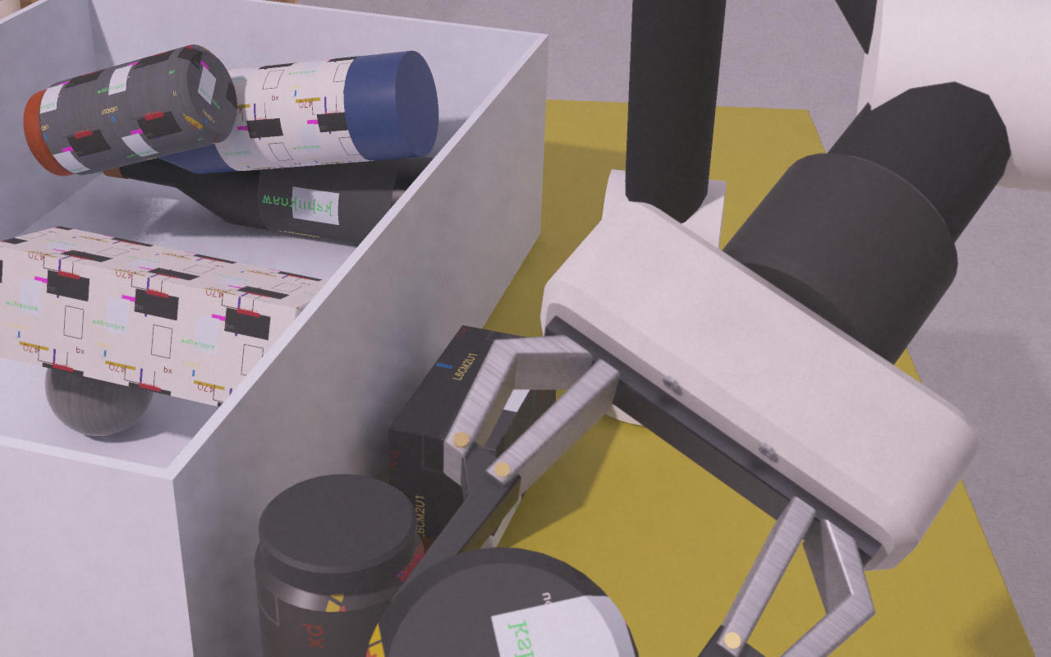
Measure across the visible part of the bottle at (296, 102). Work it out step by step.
Actual size: about 7.4 cm
Endpoints: (293, 63), (301, 166)
Size in pixels = sqrt((301 - 293)^2 + (166 - 63)^2) = 103 px
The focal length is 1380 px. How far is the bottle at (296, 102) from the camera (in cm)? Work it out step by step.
Depth = focal length * actual size / size in pixels = 1380 * 7.4 / 103 = 99.1 cm
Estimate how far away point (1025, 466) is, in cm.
200.2
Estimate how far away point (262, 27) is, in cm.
111.6
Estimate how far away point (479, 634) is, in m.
0.34
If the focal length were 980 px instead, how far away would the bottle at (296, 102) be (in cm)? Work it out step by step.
Depth = focal length * actual size / size in pixels = 980 * 7.4 / 103 = 70.4 cm
